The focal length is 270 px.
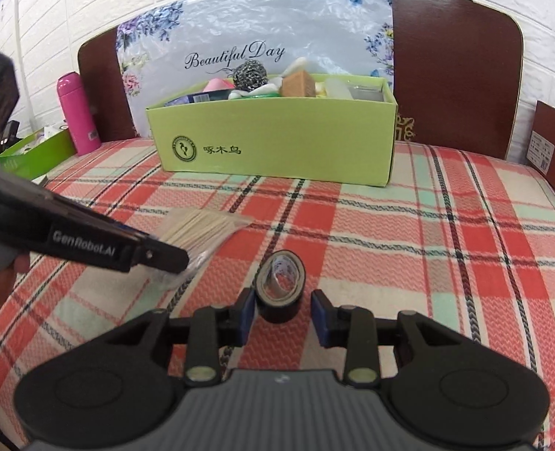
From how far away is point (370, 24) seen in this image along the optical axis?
0.933 feet

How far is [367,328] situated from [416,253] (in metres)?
0.14

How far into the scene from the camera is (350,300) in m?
0.17

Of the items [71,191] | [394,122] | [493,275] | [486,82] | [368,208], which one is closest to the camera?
[493,275]

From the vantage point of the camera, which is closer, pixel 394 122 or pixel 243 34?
pixel 394 122

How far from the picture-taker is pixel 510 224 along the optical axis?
0.20 metres

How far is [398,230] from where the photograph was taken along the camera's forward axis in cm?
21.8

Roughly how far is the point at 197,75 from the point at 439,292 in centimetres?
45.4

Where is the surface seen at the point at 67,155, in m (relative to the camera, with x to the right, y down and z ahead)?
(-0.497, -0.168, 0.494)

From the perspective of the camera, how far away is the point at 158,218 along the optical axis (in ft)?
0.85

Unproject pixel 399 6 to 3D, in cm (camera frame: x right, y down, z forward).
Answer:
(16.3, -29.7, 25.4)

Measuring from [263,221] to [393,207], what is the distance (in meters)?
0.12

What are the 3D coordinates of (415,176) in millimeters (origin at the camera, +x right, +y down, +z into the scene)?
(156, -56, 280)

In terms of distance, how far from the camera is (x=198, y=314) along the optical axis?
87 millimetres

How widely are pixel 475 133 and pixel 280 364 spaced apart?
415mm

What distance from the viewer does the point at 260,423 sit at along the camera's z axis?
0.137ft

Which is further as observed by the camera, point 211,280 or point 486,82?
point 486,82

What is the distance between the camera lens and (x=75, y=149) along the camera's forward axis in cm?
51.1

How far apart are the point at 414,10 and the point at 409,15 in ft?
0.04

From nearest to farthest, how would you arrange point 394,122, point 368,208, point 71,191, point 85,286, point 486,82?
point 85,286 < point 394,122 < point 368,208 < point 486,82 < point 71,191

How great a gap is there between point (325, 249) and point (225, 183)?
14.3 centimetres

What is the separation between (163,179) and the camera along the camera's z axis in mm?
320

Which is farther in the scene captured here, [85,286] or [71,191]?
[71,191]
